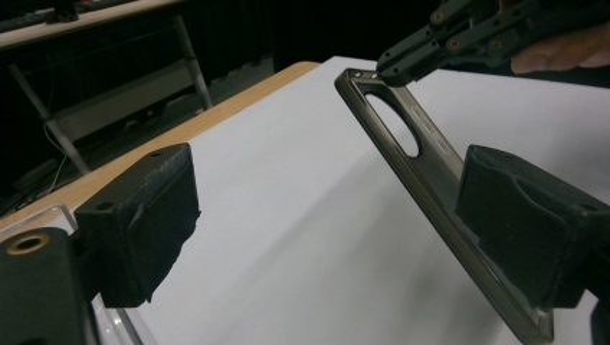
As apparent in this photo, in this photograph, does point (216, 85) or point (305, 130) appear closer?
point (305, 130)

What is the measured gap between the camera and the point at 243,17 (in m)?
2.385

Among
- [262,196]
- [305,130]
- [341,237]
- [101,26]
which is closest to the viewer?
[341,237]

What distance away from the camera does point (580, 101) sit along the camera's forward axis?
16.14 inches

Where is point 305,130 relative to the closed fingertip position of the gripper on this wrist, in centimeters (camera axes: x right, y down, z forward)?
(-0.3, -5.5, 33.2)

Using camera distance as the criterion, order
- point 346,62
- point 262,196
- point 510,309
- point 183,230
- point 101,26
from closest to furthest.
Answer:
1. point 183,230
2. point 510,309
3. point 262,196
4. point 346,62
5. point 101,26

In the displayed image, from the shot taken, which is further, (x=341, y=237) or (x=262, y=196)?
(x=262, y=196)

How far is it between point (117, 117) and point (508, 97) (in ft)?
5.693

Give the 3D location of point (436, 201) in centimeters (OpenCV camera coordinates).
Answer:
(6.5, 1.4, 15.4)

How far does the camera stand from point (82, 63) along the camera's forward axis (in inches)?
64.94

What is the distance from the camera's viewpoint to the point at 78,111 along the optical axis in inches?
57.62

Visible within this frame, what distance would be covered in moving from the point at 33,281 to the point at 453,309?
236 mm

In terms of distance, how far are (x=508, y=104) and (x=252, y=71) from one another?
2.336 m

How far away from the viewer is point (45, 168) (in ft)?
5.672

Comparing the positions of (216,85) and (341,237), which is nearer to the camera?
(341,237)

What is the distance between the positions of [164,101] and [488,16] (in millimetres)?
2264

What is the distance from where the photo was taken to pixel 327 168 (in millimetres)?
363

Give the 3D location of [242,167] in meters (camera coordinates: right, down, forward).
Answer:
(-0.077, -0.007, 0.385)

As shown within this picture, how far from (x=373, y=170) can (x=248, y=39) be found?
96.20 inches

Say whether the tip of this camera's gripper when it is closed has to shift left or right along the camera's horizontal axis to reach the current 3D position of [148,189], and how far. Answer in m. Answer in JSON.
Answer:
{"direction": "left", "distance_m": 0.042}

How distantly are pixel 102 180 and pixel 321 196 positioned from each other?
12.54 inches

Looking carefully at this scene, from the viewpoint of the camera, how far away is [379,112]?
44.9cm

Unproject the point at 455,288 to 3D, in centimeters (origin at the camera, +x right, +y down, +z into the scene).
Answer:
(11.1, 8.5, 22.9)

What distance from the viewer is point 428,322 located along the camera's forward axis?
212 mm

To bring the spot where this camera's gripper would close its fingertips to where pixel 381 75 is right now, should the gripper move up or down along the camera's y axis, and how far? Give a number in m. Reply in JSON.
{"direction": "up", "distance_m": 0.062}

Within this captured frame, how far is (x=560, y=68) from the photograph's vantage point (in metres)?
0.180

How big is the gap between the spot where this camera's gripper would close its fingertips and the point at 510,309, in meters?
0.117
